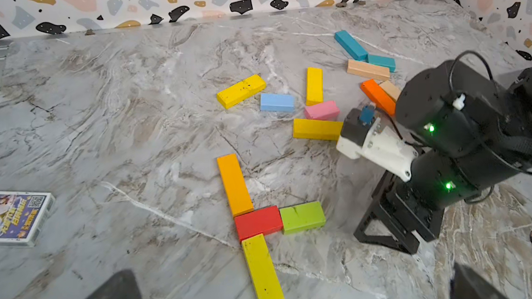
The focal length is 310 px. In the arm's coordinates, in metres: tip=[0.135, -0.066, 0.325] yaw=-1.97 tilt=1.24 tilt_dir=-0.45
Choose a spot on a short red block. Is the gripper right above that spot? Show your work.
Short red block: pixel (262, 221)
Where the gripper would land: below the image
Error right in the image ≈ 0.002 m
Error up in the image ≈ 0.157 m
Image right, in the arm's axes = (cos(yaw), sin(yaw)) = (cos(-1.97), sin(-1.97)) = (-0.389, -0.921)
Image up, in the arm's axes = (-sin(yaw), cos(yaw)) = (0.921, -0.389)
Move = error right × image right + error up × image up = 0.002 × (-0.389, -0.921) + 0.157 × (0.921, -0.389) = (0.144, -0.063) m
Target = tip + move = (0.135, -0.066) + (0.144, -0.063) = (0.279, -0.129) m
Length of the move = √(0.144² + (-0.063)²) = 0.157 m
Lined up (within 0.02 m)? 0.157 ≥ 0.02, so no
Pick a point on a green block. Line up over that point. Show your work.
Green block: pixel (303, 218)
Where the gripper would land: below the image
Error right in the image ≈ 0.057 m
Error up in the image ≈ 0.165 m
Image right, in the arm's axes = (cos(yaw), sin(yaw)) = (cos(-1.97), sin(-1.97)) = (-0.389, -0.921)
Image up, in the arm's axes = (-sin(yaw), cos(yaw)) = (0.921, -0.389)
Move = error right × image right + error up × image up = 0.057 × (-0.389, -0.921) + 0.165 × (0.921, -0.389) = (0.130, -0.117) m
Target = tip + move = (0.135, -0.066) + (0.130, -0.117) = (0.265, -0.183) m
Length of the move = √(0.130² + (-0.117)²) = 0.175 m
Already lined up (within 0.02 m)? 0.175 ≥ 0.02, so no
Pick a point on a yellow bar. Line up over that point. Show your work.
Yellow bar: pixel (228, 165)
Where the gripper would land: below the image
Error right in the image ≈ -0.053 m
Error up in the image ≈ 0.235 m
Image right, in the arm's axes = (cos(yaw), sin(yaw)) = (cos(-1.97), sin(-1.97)) = (-0.389, -0.921)
Image up, in the arm's axes = (-sin(yaw), cos(yaw)) = (0.921, -0.389)
Move = error right × image right + error up × image up = -0.053 × (-0.389, -0.921) + 0.235 × (0.921, -0.389) = (0.237, -0.043) m
Target = tip + move = (0.135, -0.066) + (0.237, -0.043) = (0.372, -0.109) m
Length of the move = √(0.237² + (-0.043)²) = 0.241 m
Already lined up (within 0.02 m)? 0.241 ≥ 0.02, so no
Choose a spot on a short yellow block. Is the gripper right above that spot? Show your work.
Short yellow block: pixel (306, 128)
Where the gripper would land: below the image
Error right in the image ≈ 0.065 m
Error up in the image ≈ 0.312 m
Image right, in the arm's axes = (cos(yaw), sin(yaw)) = (cos(-1.97), sin(-1.97)) = (-0.389, -0.921)
Image up, in the arm's axes = (-sin(yaw), cos(yaw)) = (0.921, -0.389)
Move = error right × image right + error up × image up = 0.065 × (-0.389, -0.921) + 0.312 × (0.921, -0.389) = (0.262, -0.181) m
Target = tip + move = (0.135, -0.066) + (0.262, -0.181) = (0.397, -0.247) m
Length of the move = √(0.262² + (-0.181)²) = 0.318 m
Lined up (within 0.02 m)? 0.318 ≥ 0.02, so no
